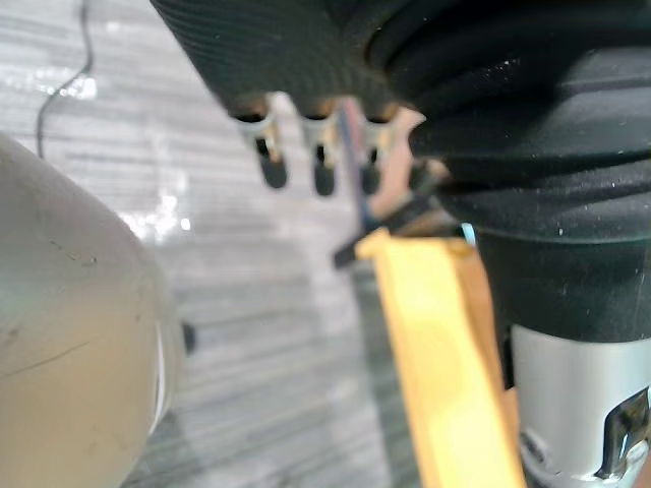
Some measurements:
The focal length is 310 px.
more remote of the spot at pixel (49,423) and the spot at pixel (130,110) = The spot at pixel (130,110)
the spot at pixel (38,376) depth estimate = 10.0 centimetres
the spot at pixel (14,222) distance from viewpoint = 10.1 centimetres
